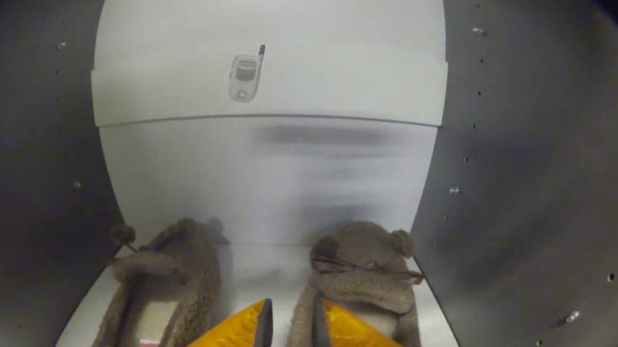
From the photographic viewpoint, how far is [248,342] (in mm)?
85

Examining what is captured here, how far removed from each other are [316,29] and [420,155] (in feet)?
0.562

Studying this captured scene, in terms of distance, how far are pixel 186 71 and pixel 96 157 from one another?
14.5cm

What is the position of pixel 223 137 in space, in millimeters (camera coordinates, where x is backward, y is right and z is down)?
(-234, -79, -40)

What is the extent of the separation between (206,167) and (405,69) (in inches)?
8.58

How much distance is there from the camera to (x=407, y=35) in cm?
20.0

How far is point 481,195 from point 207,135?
243mm

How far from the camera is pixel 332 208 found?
0.892ft

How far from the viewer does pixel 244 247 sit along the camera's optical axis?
0.280m

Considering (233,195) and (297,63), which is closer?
(297,63)

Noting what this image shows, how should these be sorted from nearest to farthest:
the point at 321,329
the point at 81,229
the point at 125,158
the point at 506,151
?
the point at 321,329
the point at 506,151
the point at 81,229
the point at 125,158

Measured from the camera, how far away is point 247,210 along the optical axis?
10.53 inches

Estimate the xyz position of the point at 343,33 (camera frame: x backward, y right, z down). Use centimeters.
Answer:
(-20.0, 3.1, -14.4)

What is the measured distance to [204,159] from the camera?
0.792 feet

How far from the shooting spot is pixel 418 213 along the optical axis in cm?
27.2

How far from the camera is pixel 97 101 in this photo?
20.2 centimetres

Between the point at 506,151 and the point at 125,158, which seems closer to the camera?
the point at 506,151

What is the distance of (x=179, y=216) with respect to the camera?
0.877ft

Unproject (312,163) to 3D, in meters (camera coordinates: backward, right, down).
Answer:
(-0.249, 0.003, -0.011)

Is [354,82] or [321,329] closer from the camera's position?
[321,329]

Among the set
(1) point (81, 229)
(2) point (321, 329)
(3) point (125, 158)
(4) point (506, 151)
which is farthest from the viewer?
(3) point (125, 158)

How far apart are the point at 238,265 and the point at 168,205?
11.0cm

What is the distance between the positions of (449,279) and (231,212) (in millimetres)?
232
